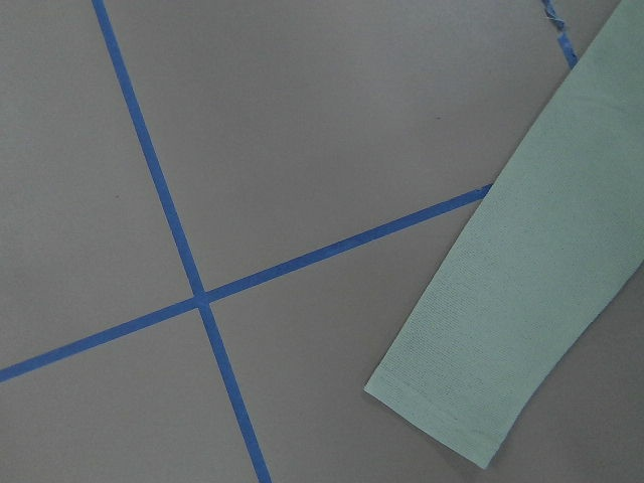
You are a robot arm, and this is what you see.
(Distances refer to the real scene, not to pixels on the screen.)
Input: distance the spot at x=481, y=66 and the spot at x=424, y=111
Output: About 7.1 cm, straight-line.
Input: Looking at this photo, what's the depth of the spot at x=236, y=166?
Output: The spot at x=236, y=166 sits about 42.2 cm away.
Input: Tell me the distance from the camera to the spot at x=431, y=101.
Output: Depth: 43.4 cm.
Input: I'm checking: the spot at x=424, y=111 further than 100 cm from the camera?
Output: Nope.
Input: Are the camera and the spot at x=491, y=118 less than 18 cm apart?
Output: Nope.
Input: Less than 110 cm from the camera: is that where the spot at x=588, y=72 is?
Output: Yep.
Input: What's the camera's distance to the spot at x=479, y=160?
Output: Approximately 42.7 cm.
